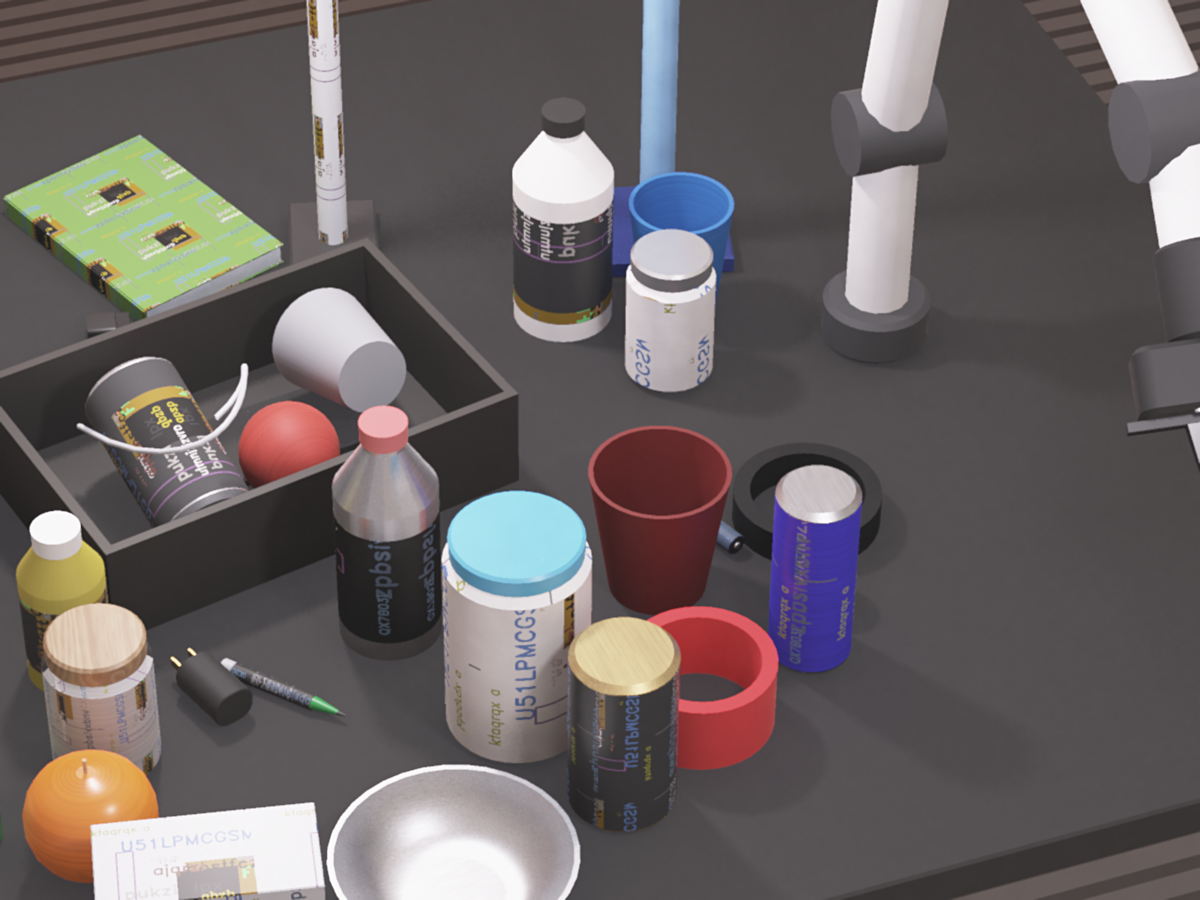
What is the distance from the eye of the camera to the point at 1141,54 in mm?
2037

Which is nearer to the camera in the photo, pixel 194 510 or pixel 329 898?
pixel 329 898

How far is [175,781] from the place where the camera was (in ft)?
7.276

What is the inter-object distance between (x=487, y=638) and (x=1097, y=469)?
50.4 cm

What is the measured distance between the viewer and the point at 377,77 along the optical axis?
2.796 meters

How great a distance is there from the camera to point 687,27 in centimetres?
285.2

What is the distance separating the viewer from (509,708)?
2194 mm

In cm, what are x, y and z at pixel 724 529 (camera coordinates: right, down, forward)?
(8.1, 5.2, 237.8)

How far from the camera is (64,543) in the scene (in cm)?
220.9

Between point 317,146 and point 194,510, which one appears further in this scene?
point 317,146

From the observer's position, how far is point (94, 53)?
439.9cm

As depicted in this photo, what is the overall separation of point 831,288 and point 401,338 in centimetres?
30.2

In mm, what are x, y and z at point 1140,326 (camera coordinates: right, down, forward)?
(381, -87, 2568)

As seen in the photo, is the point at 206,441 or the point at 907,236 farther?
the point at 907,236

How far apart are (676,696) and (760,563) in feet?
0.827

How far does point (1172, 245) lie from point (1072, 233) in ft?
2.098

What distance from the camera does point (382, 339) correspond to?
241.4 cm
